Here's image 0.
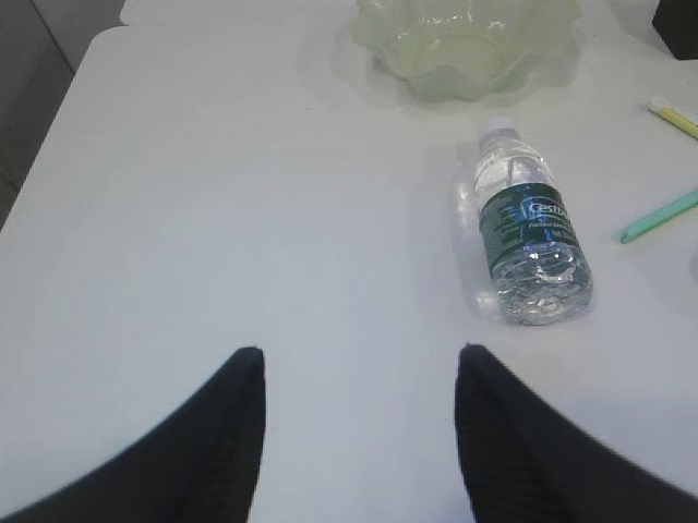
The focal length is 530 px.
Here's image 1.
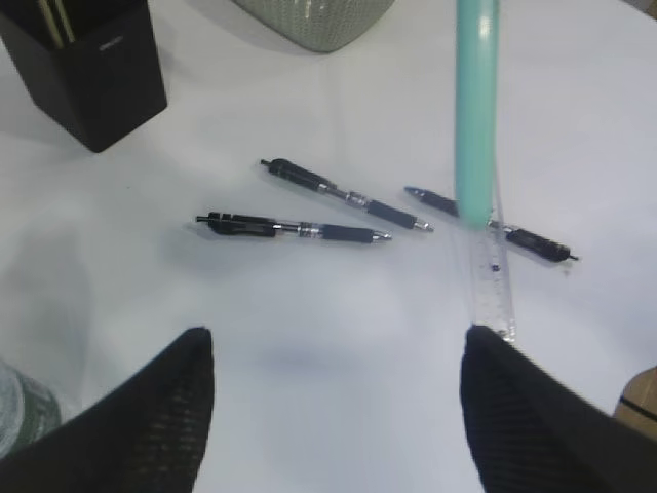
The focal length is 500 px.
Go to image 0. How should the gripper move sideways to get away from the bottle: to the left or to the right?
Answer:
left
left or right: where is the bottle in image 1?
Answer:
left
